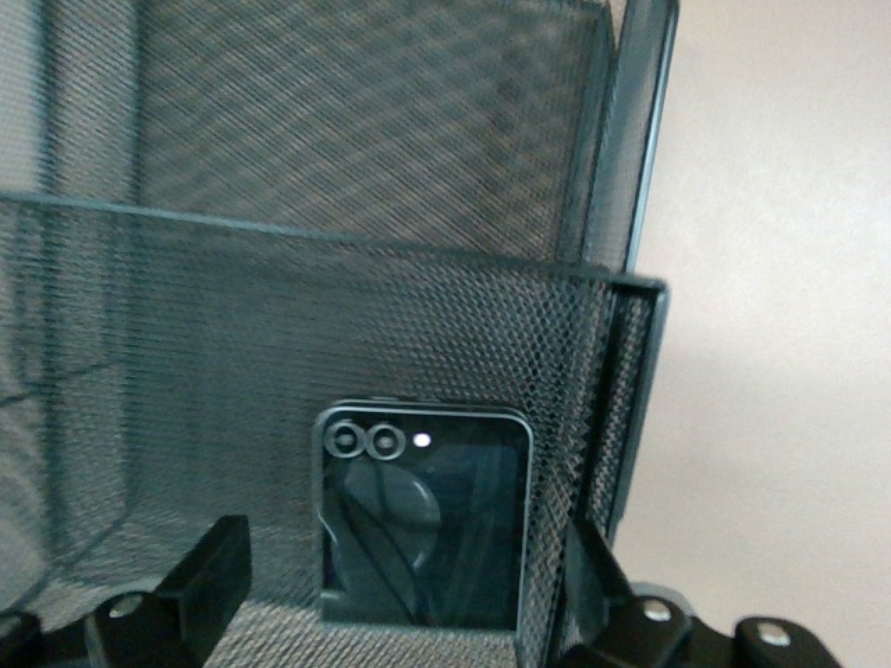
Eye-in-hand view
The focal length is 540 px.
* **the small squarish black phone at (425, 518) distance from fingertips:** 25mm.
